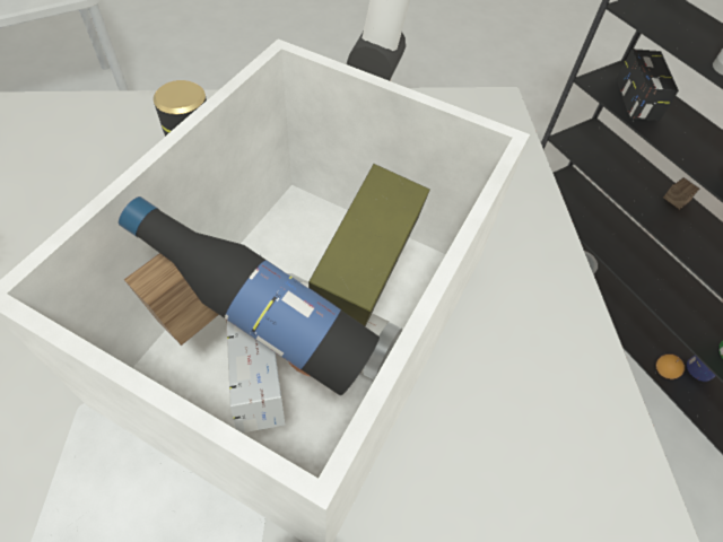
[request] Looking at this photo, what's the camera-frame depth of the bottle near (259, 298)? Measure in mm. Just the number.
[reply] 422
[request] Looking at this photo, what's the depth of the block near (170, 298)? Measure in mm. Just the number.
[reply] 463
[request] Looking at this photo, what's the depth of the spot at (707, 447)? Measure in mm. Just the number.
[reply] 1284
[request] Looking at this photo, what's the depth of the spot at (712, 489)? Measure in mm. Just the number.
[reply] 1229
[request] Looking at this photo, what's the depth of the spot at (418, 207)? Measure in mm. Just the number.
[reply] 503
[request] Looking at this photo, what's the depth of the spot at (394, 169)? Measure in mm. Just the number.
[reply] 649
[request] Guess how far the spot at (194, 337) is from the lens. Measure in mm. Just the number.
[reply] 630
